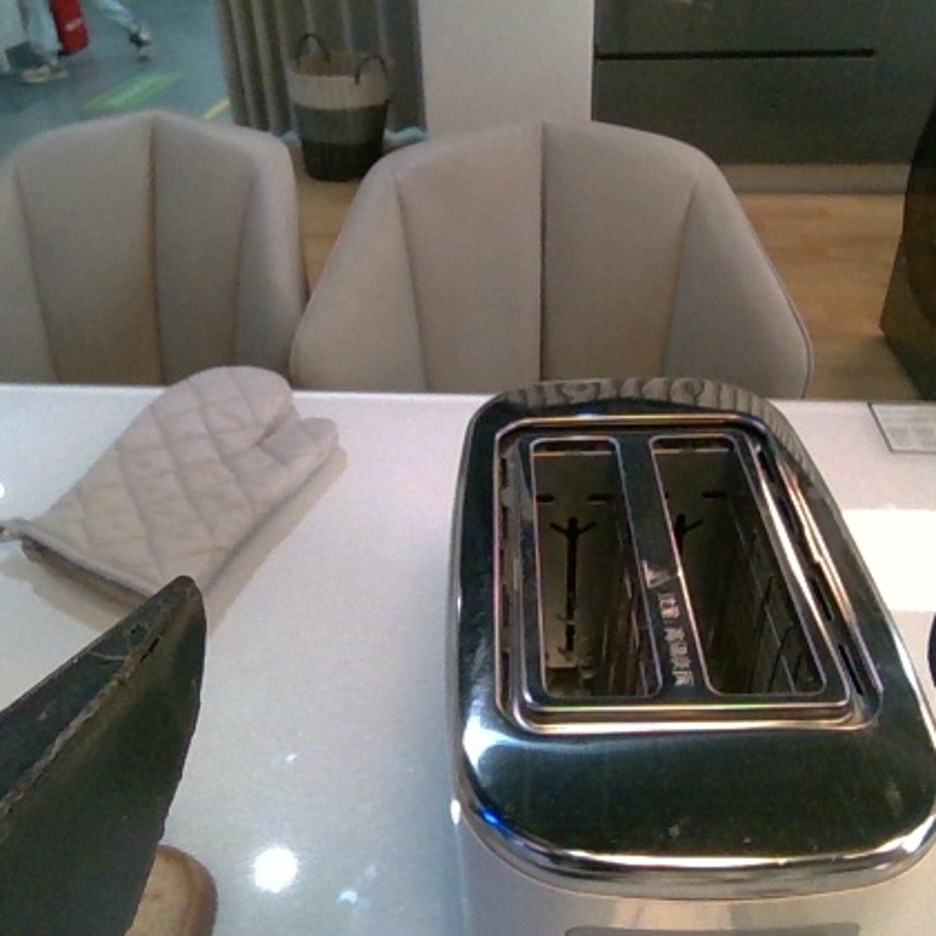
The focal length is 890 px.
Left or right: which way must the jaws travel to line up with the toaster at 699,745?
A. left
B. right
B. right
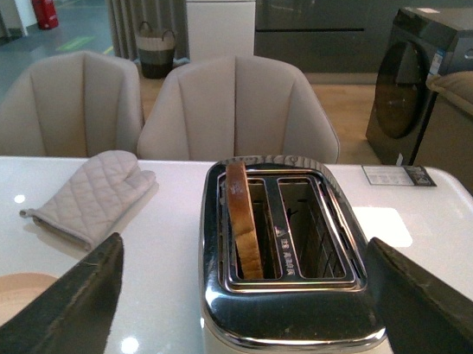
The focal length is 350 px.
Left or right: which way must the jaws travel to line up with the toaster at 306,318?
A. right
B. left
A. right
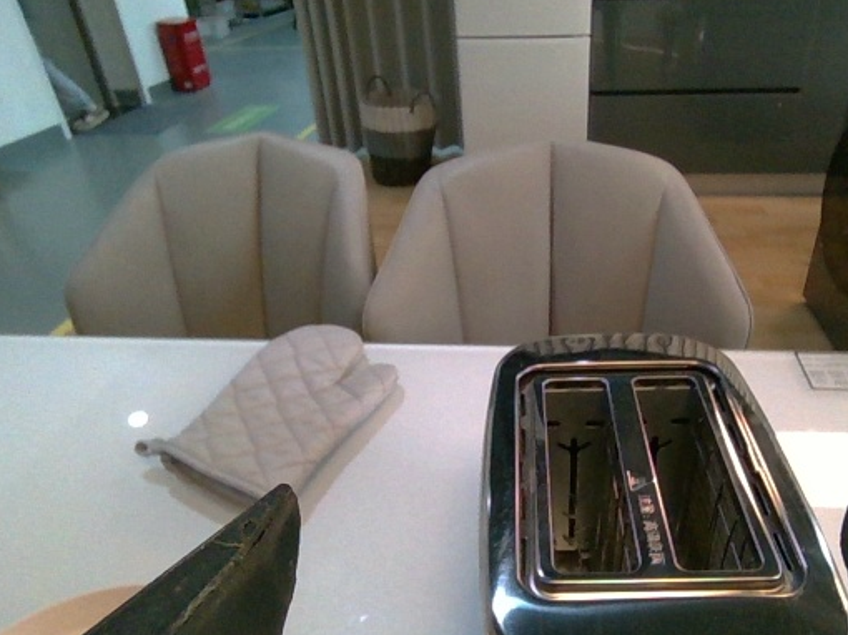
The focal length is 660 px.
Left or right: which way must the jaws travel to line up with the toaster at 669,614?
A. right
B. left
A. right
